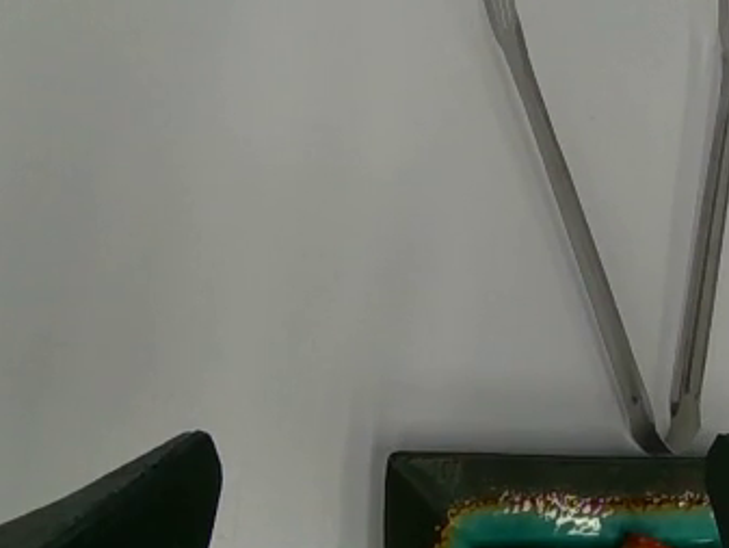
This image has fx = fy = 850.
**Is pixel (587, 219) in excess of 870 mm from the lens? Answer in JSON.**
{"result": false}

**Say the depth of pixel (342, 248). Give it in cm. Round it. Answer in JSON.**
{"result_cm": 41}

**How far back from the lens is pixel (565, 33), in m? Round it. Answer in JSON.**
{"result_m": 0.44}

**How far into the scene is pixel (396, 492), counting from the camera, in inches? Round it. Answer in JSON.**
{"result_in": 14}

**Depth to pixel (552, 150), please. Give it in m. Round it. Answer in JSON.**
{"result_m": 0.43}

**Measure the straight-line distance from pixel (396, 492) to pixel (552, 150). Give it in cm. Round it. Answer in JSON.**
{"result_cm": 19}

